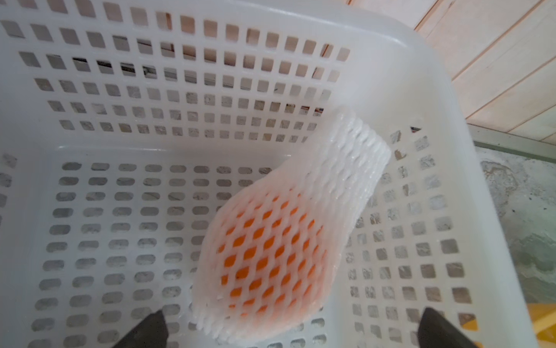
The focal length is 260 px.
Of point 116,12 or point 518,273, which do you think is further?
point 518,273

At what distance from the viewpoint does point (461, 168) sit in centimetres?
11.7

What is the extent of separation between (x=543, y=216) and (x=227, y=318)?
35.1cm

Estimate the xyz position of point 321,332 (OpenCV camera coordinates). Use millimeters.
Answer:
(30, 102, 178)

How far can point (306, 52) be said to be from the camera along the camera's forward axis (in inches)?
5.40

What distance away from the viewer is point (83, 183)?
6.77 inches

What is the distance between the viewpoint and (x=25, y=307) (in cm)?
14.6

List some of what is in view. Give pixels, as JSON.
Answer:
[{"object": "foam net", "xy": [268, 254]}]

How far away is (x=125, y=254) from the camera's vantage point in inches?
6.52

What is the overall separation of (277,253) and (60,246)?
133 millimetres

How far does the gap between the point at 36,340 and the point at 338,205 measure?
17.3cm

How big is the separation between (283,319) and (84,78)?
0.153m

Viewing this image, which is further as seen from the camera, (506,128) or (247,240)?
(506,128)

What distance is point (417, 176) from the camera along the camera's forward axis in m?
0.136

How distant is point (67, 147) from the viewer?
17.4cm

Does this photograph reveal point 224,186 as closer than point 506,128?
Yes

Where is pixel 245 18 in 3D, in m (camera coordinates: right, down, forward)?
(-0.014, -0.066, 0.119)

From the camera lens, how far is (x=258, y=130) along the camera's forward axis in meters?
0.187
